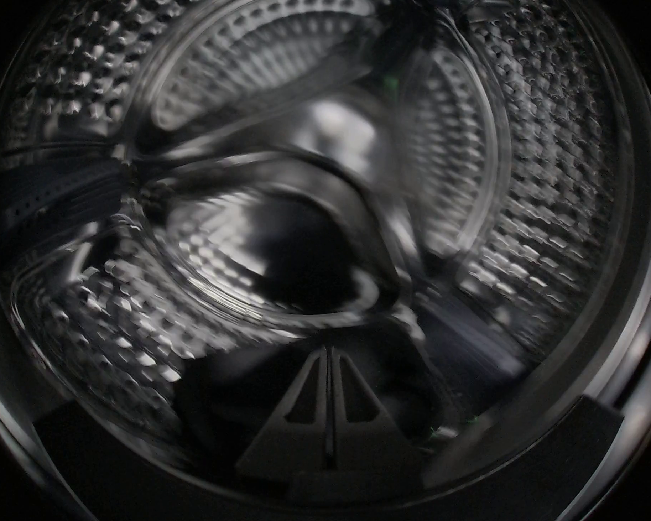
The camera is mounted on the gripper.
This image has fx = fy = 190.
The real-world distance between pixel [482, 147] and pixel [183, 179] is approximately 36cm.
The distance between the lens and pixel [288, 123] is 14cm.
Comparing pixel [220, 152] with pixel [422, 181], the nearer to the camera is pixel [220, 152].
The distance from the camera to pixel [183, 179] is 16cm.
